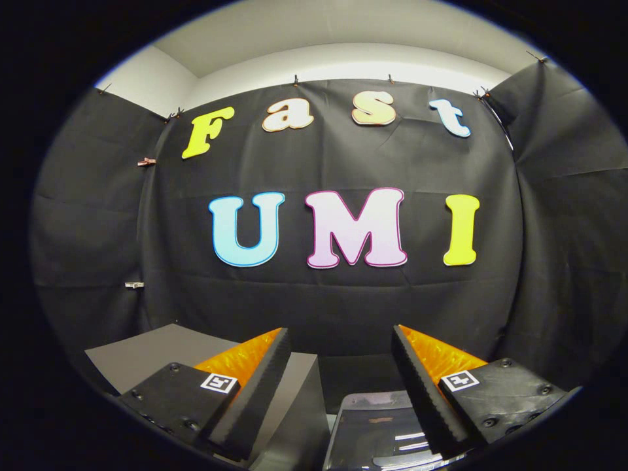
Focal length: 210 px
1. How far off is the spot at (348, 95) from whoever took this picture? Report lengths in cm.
Estimated at 87.3 cm.
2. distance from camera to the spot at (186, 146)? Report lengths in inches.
The spot at (186, 146) sits about 39.5 in away.
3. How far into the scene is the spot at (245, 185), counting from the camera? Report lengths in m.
Close to 0.908 m.
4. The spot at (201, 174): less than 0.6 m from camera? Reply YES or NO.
NO
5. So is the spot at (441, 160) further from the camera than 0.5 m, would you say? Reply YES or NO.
YES
